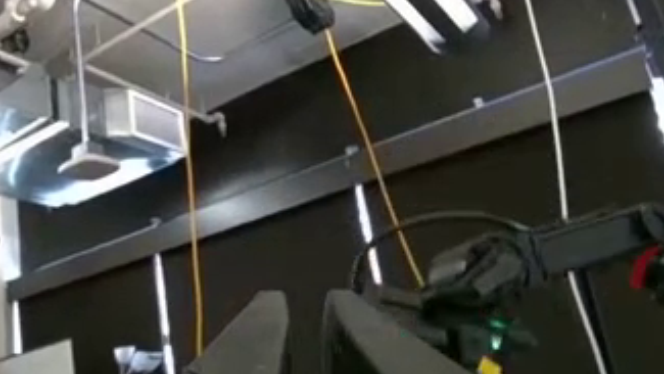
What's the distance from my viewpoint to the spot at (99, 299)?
417.2 centimeters
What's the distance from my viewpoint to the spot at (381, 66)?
358.1 centimeters
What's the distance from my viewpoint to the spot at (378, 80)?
357.3 centimeters
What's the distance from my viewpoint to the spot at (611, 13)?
316.8 centimeters
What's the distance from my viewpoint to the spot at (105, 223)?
422.3 centimeters
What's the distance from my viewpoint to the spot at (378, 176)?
345.8 centimeters
